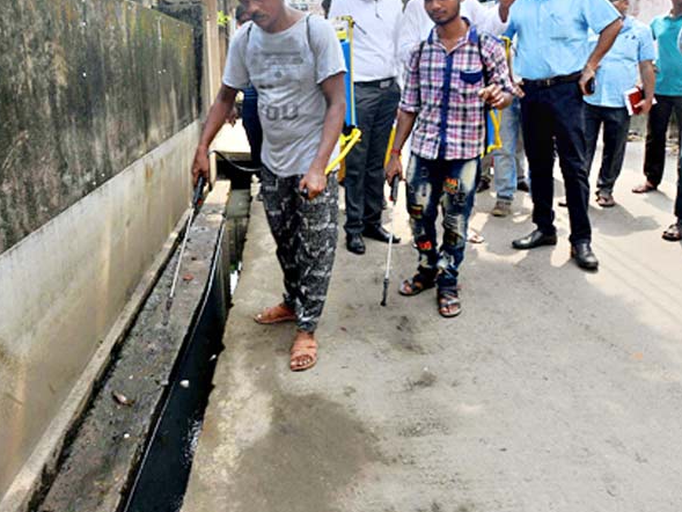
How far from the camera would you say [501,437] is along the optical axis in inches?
97.6

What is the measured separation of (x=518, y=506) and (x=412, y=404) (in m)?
0.69

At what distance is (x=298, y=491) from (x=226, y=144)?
24.0ft

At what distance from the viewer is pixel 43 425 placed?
2526mm

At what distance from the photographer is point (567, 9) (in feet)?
12.7

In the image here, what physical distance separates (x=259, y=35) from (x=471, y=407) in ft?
6.14

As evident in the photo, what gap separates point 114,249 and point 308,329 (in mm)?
1229

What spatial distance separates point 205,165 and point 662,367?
7.60ft

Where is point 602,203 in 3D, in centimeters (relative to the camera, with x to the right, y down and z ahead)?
(224, -45, 553)

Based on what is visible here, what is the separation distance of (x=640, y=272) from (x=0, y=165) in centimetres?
352

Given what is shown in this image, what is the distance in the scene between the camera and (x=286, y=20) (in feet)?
9.32

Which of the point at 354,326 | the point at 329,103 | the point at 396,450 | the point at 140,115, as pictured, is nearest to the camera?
the point at 396,450

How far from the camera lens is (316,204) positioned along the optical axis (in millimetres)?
3015

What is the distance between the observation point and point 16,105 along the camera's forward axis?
2350 millimetres

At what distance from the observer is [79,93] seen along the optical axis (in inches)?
120

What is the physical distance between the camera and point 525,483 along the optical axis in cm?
223

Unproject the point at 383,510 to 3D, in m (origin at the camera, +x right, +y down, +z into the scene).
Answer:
(0.14, 0.82, 2.14)

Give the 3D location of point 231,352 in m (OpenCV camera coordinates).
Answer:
(-0.55, 0.48, 3.26)

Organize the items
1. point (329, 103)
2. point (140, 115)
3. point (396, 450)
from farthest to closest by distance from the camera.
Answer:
point (140, 115) > point (329, 103) > point (396, 450)

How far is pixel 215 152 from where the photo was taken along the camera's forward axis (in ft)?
24.9

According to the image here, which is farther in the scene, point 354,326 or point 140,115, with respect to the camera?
point 140,115

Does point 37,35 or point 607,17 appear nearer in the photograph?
point 37,35

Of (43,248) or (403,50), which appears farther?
(403,50)
